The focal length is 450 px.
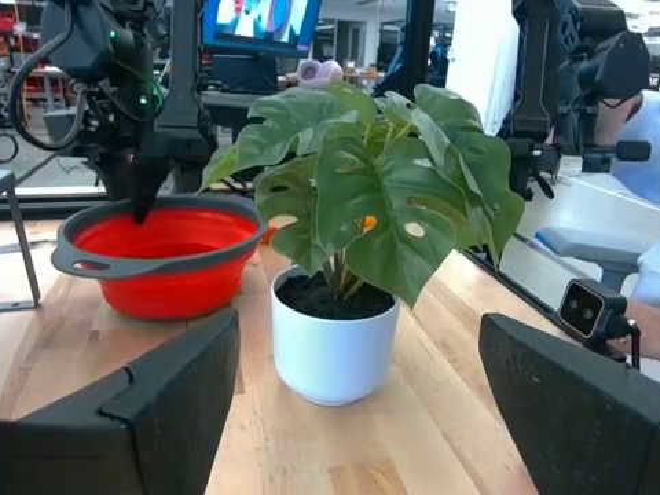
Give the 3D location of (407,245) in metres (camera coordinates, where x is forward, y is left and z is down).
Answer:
(0.253, -0.044, -0.001)

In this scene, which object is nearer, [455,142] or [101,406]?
[101,406]

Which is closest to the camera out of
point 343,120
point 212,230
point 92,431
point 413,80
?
point 92,431

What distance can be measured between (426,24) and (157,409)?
72.9 cm

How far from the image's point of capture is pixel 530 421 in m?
0.085

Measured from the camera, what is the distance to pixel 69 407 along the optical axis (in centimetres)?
5.9

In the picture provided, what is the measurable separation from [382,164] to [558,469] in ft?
0.622

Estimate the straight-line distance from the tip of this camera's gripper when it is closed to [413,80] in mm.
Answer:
683

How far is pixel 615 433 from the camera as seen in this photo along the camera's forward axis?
0.212ft

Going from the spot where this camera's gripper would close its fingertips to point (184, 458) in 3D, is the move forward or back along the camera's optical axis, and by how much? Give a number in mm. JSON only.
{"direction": "back", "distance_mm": 36}

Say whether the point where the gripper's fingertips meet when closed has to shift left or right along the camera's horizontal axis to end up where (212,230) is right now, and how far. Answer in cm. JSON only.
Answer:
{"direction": "left", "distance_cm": 13.4}

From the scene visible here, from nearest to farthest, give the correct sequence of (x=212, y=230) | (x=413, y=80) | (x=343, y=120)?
1. (x=343, y=120)
2. (x=212, y=230)
3. (x=413, y=80)

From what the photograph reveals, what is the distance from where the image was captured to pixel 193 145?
417 millimetres

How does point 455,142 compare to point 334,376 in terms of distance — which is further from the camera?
point 334,376

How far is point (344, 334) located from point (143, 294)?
0.172 m

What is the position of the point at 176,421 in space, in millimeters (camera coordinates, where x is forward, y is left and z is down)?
(70, 24, 28)

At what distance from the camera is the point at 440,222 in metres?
0.244

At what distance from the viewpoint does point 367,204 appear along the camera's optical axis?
24.3 cm

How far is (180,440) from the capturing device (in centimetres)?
7.2

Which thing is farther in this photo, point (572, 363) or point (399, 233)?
point (399, 233)

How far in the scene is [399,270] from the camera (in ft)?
0.833

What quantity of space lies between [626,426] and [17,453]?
74 mm

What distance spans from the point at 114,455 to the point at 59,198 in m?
0.622

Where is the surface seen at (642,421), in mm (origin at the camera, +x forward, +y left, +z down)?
(60, -42, 23)

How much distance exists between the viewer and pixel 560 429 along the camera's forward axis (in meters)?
0.077

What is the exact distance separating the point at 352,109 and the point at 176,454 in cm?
21.6

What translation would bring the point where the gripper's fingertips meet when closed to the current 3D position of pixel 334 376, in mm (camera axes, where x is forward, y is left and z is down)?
(194, 5, 68)
